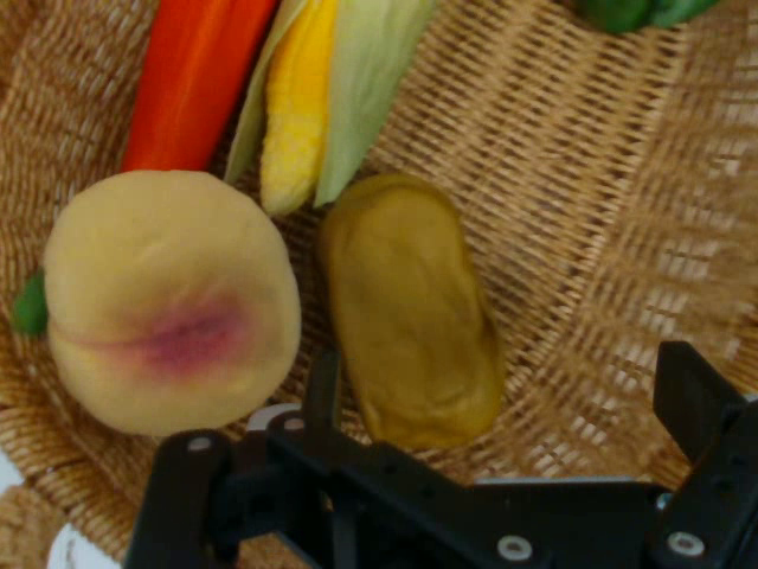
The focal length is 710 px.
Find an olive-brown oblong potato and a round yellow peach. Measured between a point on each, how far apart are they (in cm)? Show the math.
Olive-brown oblong potato: pixel (410, 309), depth ≈ 24.5 cm
Round yellow peach: pixel (172, 298), depth ≈ 19.5 cm
Offset in the image plane ≈ 6.7 cm
Depth offset = 24.5 - 19.5 = 5.0 cm
Straight-line distance = √(offset in the image plane² + depth offset²) = √(6.7² + 5.0²) = 8.4 cm
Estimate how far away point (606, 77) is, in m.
0.30
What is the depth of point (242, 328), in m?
0.20
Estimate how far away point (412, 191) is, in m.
0.25
